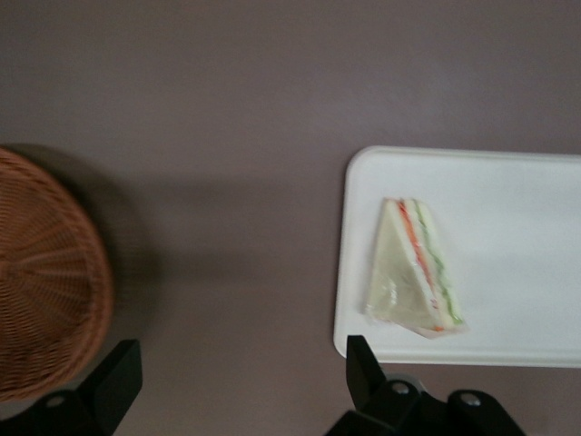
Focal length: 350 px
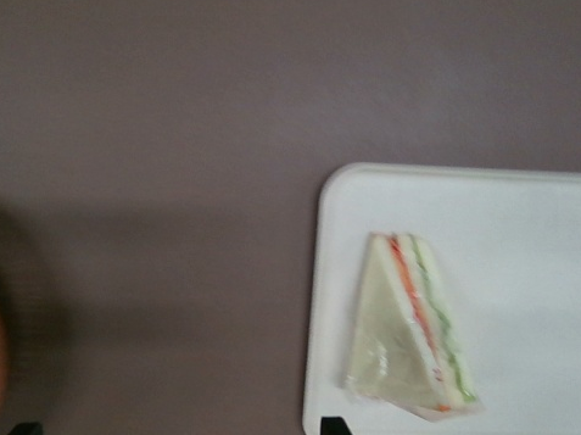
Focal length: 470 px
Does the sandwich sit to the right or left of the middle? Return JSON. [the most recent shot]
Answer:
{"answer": "right"}
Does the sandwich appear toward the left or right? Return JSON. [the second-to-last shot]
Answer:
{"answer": "right"}
